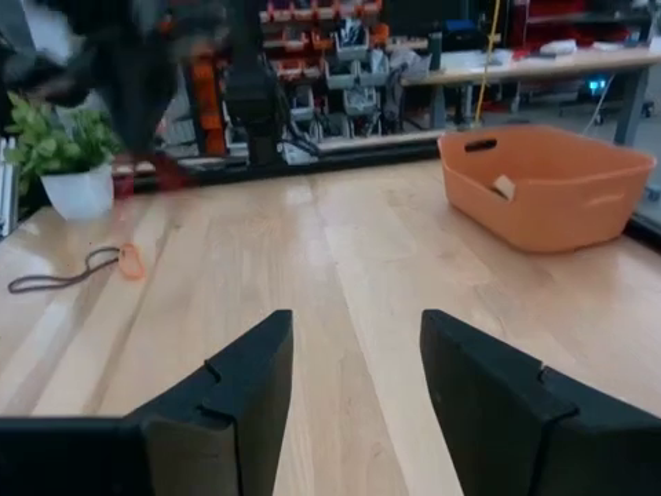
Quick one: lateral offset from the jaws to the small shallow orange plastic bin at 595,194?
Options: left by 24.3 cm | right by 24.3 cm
right by 24.3 cm
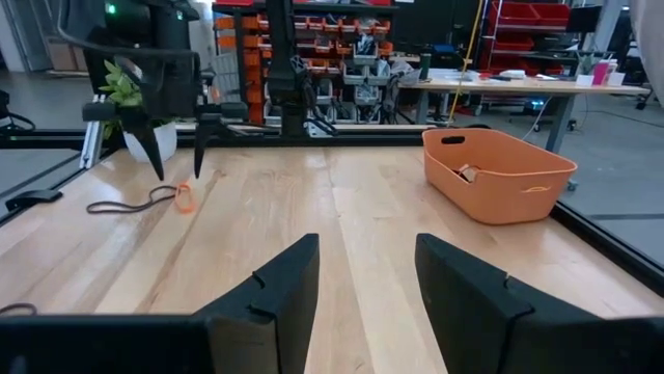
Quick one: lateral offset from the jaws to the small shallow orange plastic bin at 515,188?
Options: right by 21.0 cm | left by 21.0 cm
right by 21.0 cm
